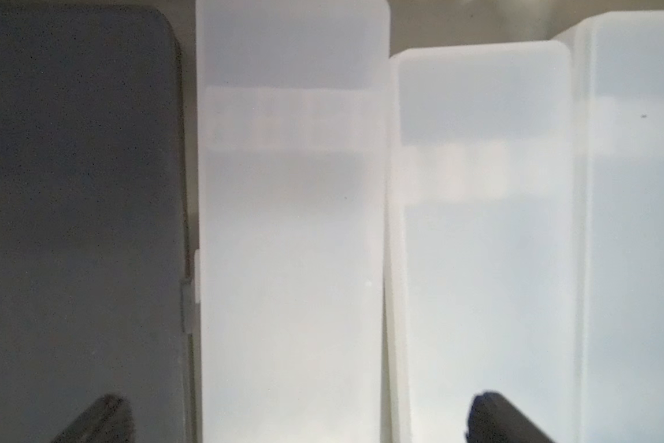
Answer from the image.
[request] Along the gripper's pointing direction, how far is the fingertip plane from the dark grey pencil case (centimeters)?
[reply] About 5.6 cm
